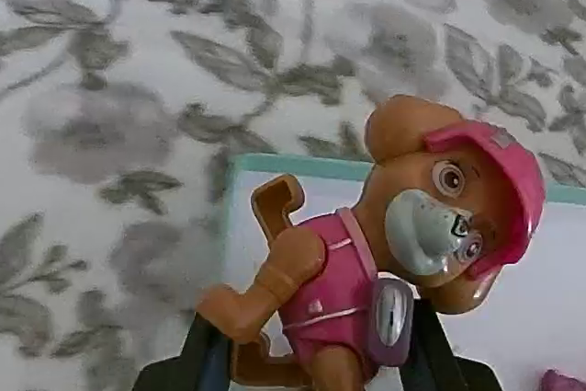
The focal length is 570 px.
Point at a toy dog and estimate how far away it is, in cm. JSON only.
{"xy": [447, 209], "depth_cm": 10.5}
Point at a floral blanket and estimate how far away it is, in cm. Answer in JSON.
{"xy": [100, 5], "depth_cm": 29.0}
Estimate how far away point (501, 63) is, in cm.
32.6
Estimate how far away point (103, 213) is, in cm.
24.4
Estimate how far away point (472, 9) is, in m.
0.350
